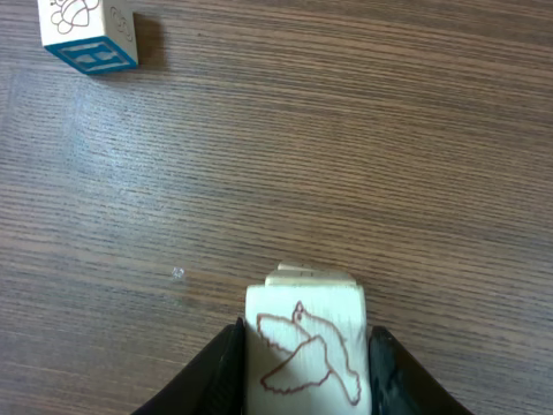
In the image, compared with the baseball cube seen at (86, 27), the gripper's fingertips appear lower.
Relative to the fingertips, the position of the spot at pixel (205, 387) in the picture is lower.
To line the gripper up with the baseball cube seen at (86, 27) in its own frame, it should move 9.9 centimeters left and 7.5 centimeters up.
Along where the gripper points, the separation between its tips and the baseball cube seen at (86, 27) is 11.0 centimeters.
